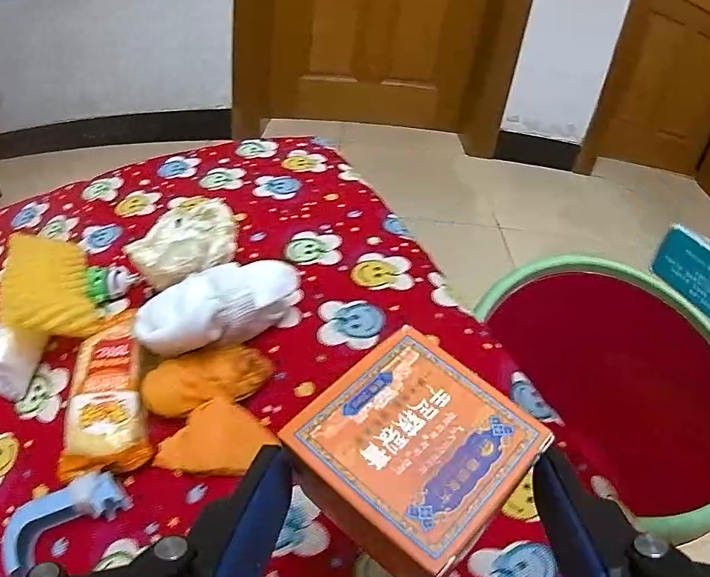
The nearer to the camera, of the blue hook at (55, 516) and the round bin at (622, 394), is the blue hook.
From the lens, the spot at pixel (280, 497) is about 0.10 metres away.
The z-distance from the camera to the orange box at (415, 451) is 0.09 metres.
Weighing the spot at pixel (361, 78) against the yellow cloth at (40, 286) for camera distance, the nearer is the yellow cloth at (40, 286).
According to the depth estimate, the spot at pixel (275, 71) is 1.70 metres from the camera.
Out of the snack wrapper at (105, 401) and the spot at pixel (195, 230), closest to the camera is the snack wrapper at (105, 401).
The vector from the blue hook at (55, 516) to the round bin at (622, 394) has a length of 0.47 metres.
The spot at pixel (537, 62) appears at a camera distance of 1.44 metres.
